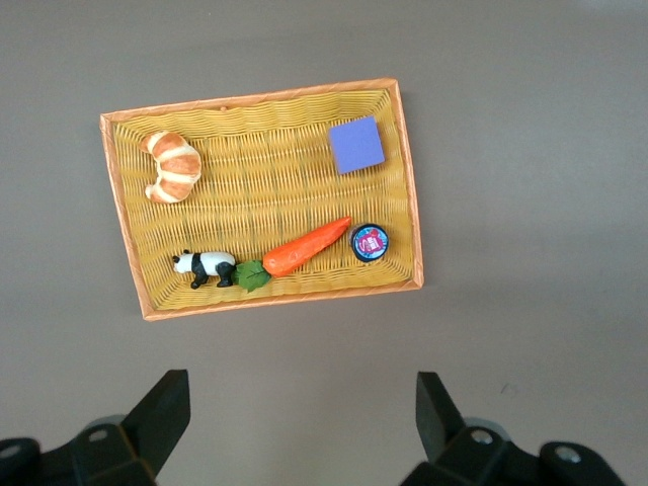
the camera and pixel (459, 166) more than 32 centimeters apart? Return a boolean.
True
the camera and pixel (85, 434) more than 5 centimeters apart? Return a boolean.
True
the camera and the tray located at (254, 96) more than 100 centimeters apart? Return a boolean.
False
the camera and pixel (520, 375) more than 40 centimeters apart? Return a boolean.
True
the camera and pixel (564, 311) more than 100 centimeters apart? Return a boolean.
False
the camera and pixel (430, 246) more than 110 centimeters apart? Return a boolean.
False
